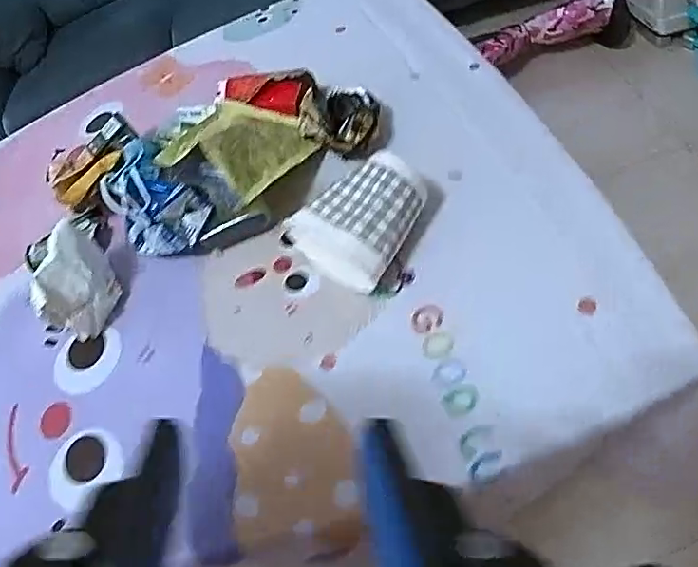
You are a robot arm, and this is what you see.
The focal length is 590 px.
farther from lens, the surface at (392,47) or the surface at (477,447)	the surface at (392,47)
lens-to-surface at (462,450) distance	317 millimeters
d(the surface at (477,447), the surface at (559,231))	165 millimeters
